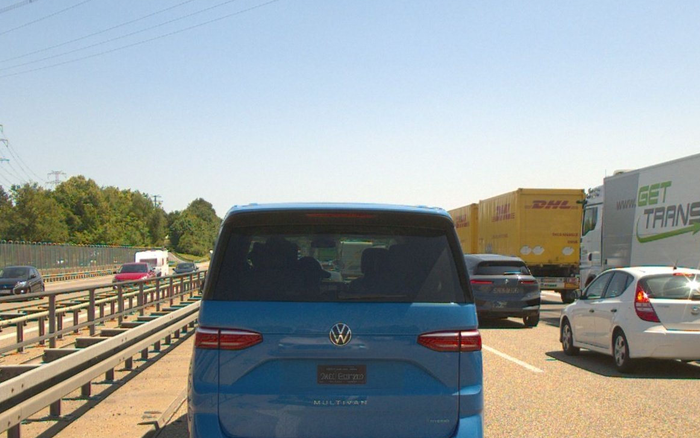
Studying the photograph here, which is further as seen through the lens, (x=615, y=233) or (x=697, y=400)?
(x=615, y=233)

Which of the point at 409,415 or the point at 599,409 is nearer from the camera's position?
the point at 409,415

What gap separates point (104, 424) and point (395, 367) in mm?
3867

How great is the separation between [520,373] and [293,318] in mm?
8727

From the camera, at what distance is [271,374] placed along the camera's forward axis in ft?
18.4

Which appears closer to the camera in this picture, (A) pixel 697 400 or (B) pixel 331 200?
(B) pixel 331 200

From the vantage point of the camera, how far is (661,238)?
71.4ft

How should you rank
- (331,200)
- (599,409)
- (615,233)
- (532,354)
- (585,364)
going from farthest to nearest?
(615,233), (532,354), (585,364), (599,409), (331,200)

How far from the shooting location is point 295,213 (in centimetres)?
569

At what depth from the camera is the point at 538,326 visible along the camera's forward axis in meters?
23.4

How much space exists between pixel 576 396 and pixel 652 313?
2851 millimetres

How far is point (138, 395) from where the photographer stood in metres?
10.3

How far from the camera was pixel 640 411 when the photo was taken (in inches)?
404

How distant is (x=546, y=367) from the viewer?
14517 mm

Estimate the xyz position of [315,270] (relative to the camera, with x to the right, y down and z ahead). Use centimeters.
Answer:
(-21, 31, 607)

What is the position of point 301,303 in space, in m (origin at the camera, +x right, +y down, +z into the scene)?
(-0.28, 0.46, 5.58)

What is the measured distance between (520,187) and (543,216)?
1379 millimetres

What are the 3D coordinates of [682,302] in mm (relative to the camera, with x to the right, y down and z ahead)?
(4564, 1094, 13496)

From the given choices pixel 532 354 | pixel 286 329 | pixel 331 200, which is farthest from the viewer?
pixel 532 354

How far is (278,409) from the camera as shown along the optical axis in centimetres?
555

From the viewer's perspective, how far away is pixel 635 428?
9187 mm

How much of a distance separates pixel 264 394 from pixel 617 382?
326 inches

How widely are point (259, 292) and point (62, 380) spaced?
253 cm
